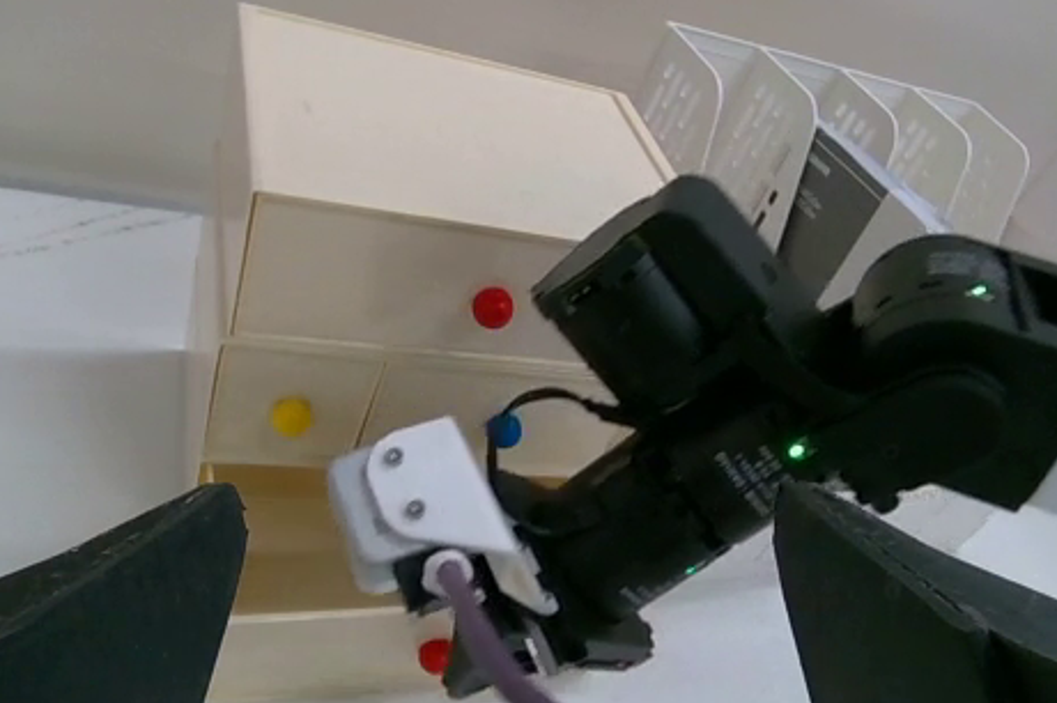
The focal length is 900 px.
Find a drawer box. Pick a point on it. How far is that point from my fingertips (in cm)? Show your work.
Where the fingertips would meet: at (501, 501), depth ~ 14.9 cm
Drawer box: at (334, 384), depth ~ 42.9 cm
Forward = object depth - fingertip depth = 42.9 - 14.9 = 28.0 cm
Right of the fingertips ~ -9.1 cm
Down from the fingertips ~ -2.5 cm
Distance = sqrt(forward**2 + right**2 + down**2) = sqrt(28.0**2 + (-9.1)**2 + (-2.5)**2) = 29.5 cm
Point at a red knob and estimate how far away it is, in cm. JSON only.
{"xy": [492, 304], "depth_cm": 40.9}
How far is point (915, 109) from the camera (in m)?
0.69
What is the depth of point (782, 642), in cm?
60.8
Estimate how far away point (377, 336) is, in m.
0.41
